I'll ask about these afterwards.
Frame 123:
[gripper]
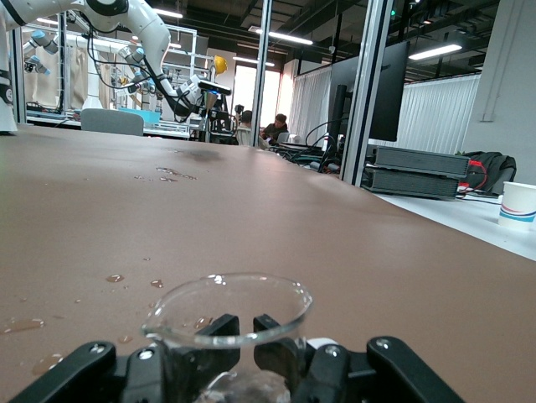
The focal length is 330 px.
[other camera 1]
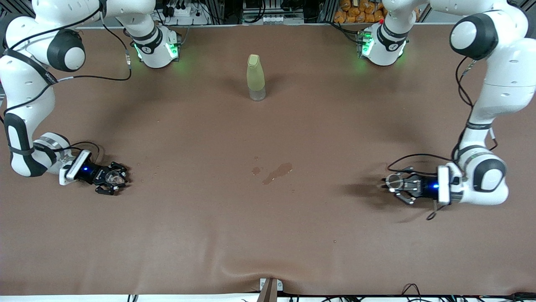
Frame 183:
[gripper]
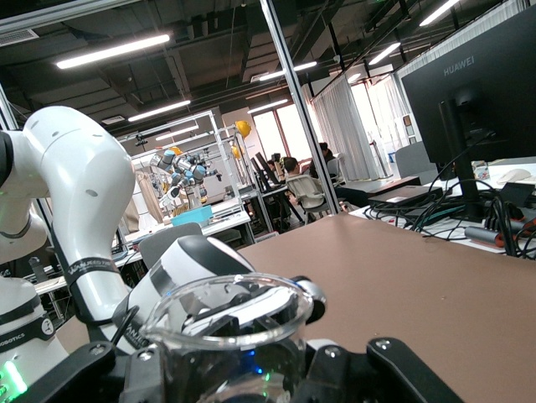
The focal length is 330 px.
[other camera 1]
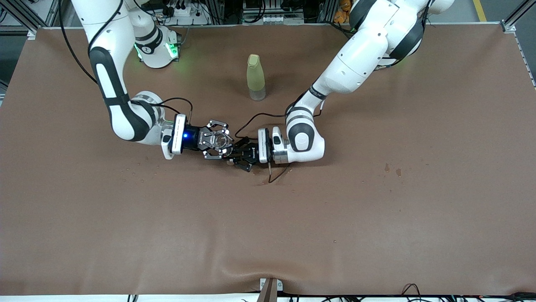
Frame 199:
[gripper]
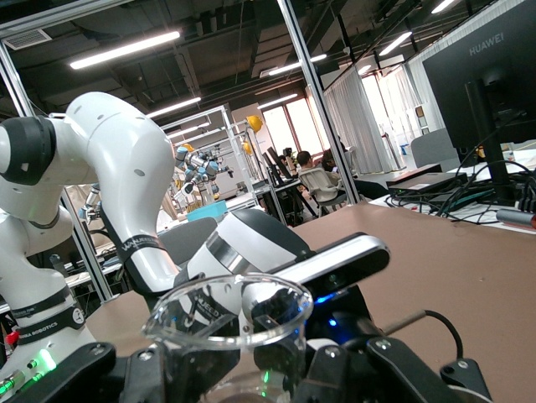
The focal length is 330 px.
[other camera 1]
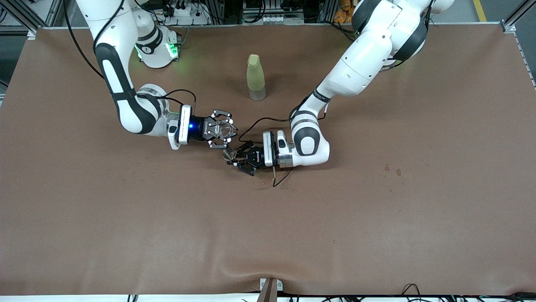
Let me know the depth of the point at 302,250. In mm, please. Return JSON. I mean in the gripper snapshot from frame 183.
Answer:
{"result_mm": 1102}
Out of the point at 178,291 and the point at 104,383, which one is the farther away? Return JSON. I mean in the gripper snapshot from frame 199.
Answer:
{"result": "point at 178,291"}
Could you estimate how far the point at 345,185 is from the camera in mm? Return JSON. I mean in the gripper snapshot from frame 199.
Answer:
{"result_mm": 1438}
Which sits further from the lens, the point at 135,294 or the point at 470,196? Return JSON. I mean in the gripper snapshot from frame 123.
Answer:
{"result": "point at 470,196"}
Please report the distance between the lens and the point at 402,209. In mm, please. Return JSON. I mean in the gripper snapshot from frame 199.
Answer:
{"result_mm": 1098}
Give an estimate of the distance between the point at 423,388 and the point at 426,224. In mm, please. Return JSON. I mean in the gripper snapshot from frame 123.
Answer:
{"result_mm": 485}
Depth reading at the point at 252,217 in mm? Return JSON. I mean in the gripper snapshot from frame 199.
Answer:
{"result_mm": 248}
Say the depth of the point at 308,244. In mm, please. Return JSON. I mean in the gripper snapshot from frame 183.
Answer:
{"result_mm": 1149}
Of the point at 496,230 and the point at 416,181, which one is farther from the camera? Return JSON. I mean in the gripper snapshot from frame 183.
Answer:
{"result": "point at 416,181"}
